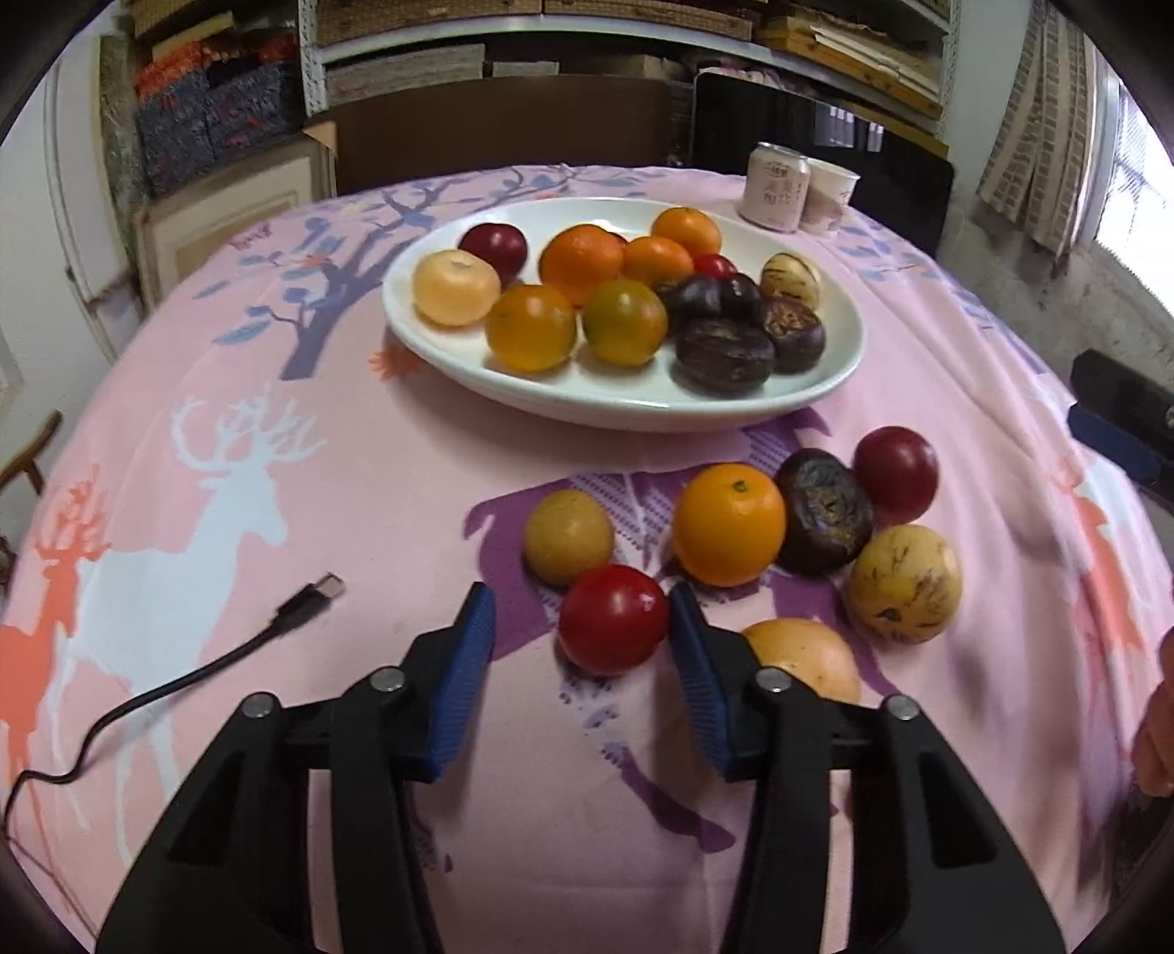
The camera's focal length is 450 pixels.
Question: Would cropping away the right half of this picture keep the dark passion fruit near (826, 511) in view?
Answer: no

Question: Pulling the dark passion fruit near (826, 511) toward the side edge of the photo it's farthest from: left or right?
Answer: left

